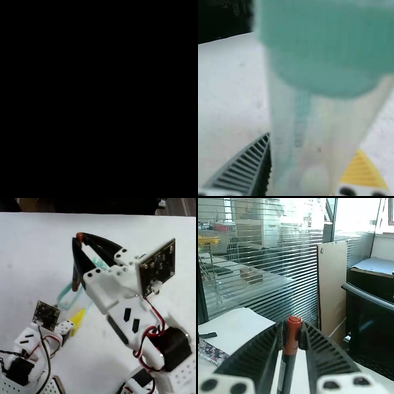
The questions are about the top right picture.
Of pixel (386,121) and pixel (221,162), the one in front from the camera's view is pixel (221,162).
The photo places pixel (372,154) at a depth of 24.1cm.
The estimated depth of pixel (221,104) from the camera is 30.1cm.
